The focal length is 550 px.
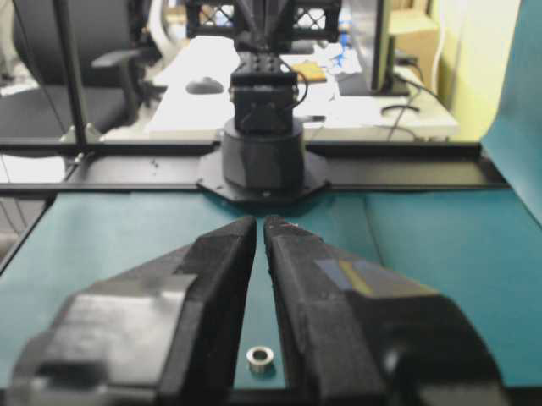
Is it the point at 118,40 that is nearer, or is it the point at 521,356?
the point at 521,356

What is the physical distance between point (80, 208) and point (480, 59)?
132.9 cm

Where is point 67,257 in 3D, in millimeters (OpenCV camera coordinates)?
(-193, 45, 529)

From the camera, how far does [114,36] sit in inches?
63.65

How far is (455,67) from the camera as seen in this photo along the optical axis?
67.91 inches

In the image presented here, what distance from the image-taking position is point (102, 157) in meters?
0.739

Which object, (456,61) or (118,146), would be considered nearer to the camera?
(118,146)

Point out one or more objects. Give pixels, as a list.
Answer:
- washer (260, 359)
- thin slit (260, 222)

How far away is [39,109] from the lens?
1557 millimetres

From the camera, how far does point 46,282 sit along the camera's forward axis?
495 millimetres

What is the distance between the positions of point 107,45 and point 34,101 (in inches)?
10.59

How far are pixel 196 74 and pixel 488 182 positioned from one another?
0.797 m

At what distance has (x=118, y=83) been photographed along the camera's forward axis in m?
1.680

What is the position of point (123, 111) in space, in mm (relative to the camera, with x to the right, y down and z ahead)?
(-414, -286, 1575)

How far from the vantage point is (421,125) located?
94.8cm

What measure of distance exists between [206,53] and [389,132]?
67.1 cm

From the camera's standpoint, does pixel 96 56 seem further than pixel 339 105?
Yes

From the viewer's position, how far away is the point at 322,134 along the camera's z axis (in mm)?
934
